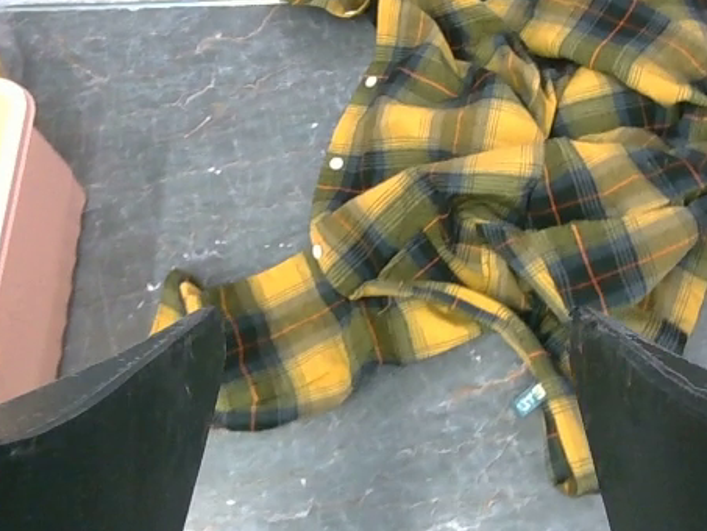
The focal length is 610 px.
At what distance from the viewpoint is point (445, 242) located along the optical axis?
0.507 m

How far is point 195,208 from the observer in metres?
0.597

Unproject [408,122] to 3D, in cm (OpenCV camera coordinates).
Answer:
(5.0, -12.9, 54.4)

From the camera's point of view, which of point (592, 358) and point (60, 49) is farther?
point (60, 49)

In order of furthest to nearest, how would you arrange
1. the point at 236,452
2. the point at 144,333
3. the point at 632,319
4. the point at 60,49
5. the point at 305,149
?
1. the point at 60,49
2. the point at 305,149
3. the point at 144,333
4. the point at 236,452
5. the point at 632,319

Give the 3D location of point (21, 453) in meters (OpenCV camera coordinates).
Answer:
(-0.038, 0.022, 0.074)

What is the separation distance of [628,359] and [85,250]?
57.2cm

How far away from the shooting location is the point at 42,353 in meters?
0.521

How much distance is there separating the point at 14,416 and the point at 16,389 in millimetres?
445

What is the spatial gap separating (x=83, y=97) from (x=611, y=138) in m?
0.533

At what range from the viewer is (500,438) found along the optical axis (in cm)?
49.5

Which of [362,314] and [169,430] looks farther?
[362,314]

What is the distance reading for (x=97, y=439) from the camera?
0.301 feet

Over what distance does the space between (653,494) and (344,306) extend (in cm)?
44.3

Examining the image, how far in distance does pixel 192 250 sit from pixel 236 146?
11.6 cm

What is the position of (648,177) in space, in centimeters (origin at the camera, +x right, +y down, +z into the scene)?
(23.9, -7.2, 47.4)

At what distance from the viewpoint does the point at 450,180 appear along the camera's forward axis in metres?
0.462

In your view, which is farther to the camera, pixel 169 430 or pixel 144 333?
pixel 144 333

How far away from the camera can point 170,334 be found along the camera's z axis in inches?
4.96

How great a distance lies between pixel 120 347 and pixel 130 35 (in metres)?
0.351

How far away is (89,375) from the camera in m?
0.104

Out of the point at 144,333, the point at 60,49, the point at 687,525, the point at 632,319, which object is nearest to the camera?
the point at 687,525

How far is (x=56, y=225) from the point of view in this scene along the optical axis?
0.545m
